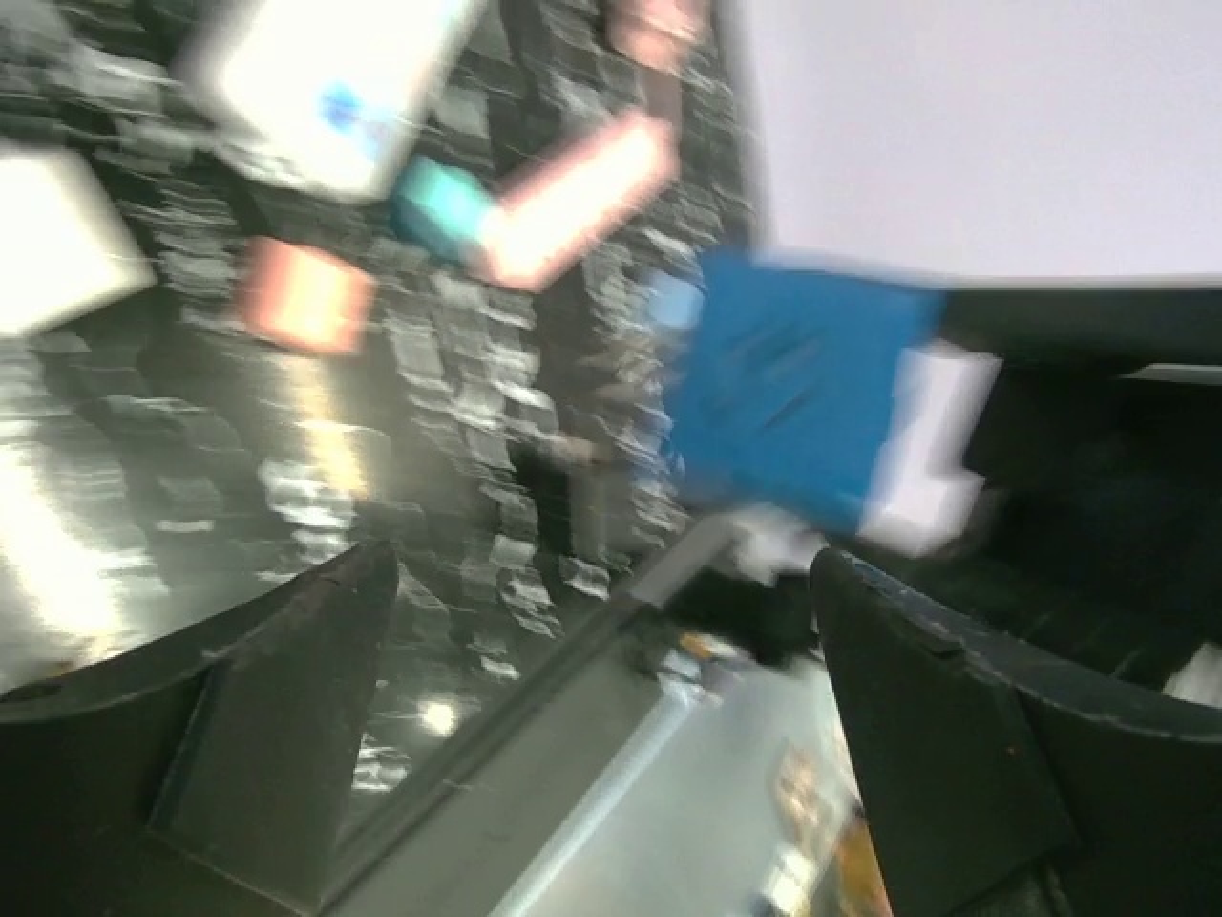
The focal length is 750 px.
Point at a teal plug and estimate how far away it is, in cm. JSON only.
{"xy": [443, 209], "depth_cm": 41.4}
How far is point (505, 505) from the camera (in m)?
0.505
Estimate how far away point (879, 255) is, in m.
0.774
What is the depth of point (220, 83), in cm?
33.3
